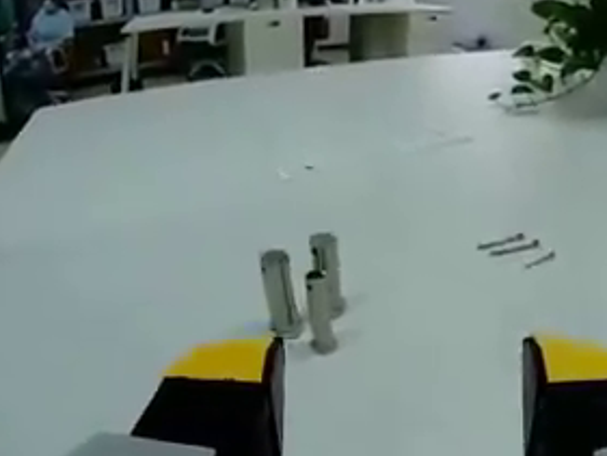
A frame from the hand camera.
more distant: the point at [74, 154] or the point at [551, 156] = point at [74, 154]
camera-to-point at [577, 275] distance (cm) = 34
the point at [20, 286] depth (from camera) (cm) = 38
the point at [407, 223] distance to camera (cm) = 45
Euclidean the point at [551, 156]–the point at [502, 407] (cm) = 44
measured depth of the point at [502, 407] (cm) = 25
depth reading for the point at [394, 385] (cm) = 28
